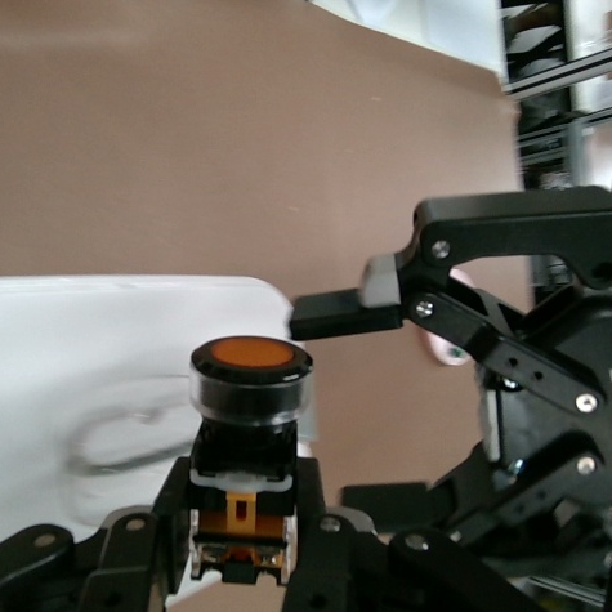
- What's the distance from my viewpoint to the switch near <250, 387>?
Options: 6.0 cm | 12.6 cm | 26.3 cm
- 12.6 cm
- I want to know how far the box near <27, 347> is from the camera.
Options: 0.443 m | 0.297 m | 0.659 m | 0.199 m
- 0.297 m
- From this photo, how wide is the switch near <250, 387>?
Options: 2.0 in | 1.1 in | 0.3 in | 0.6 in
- 1.1 in
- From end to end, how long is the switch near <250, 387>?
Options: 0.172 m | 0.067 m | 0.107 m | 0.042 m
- 0.067 m
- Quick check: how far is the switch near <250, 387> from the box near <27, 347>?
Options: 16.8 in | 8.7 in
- 8.7 in
